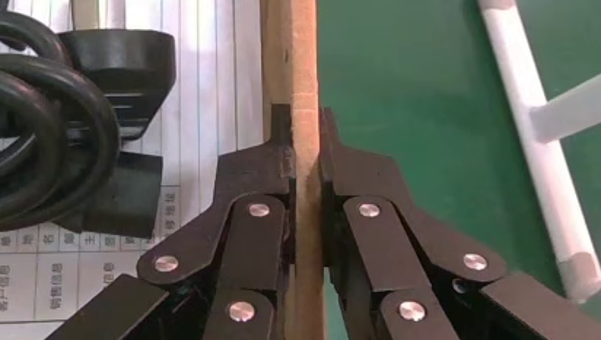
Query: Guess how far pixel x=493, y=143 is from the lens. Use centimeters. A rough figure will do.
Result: 95 centimeters
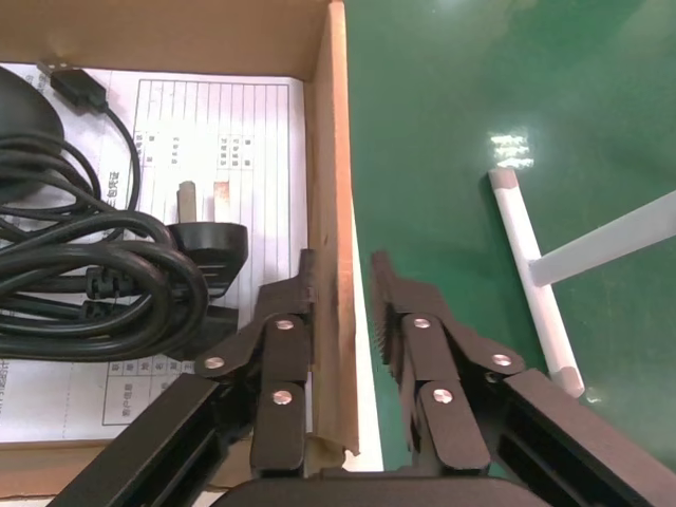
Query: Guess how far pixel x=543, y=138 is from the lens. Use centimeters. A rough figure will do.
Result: 105 centimeters
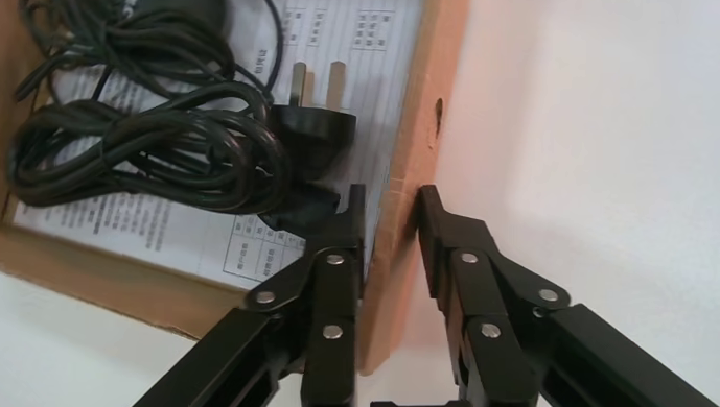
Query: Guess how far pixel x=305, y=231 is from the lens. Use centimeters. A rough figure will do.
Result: 17 centimeters
